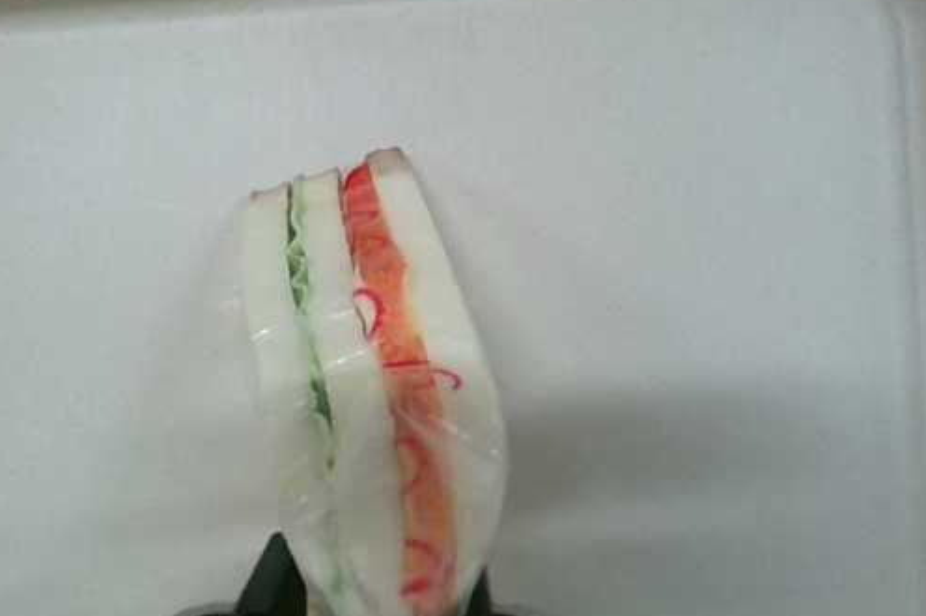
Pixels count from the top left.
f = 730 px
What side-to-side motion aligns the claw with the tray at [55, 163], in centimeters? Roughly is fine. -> Left: 10cm
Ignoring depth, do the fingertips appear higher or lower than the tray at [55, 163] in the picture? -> Lower
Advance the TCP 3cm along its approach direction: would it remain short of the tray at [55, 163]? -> Yes
